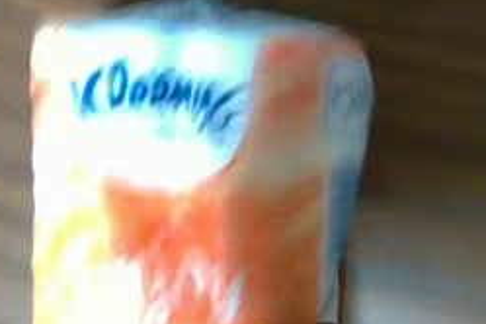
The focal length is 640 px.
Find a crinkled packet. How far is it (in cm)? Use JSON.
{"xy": [200, 94], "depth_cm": 9.3}
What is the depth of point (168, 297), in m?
0.10
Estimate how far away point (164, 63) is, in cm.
9.4
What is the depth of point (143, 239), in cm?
9.8
